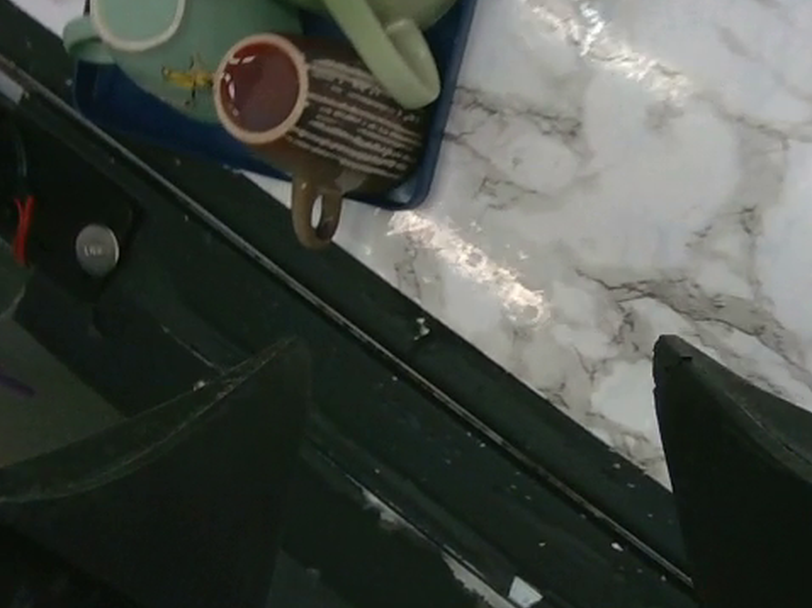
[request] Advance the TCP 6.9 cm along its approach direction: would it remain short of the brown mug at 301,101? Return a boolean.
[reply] True
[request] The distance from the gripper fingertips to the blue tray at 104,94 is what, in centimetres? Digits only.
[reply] 33.5
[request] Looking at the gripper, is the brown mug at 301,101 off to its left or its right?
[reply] left
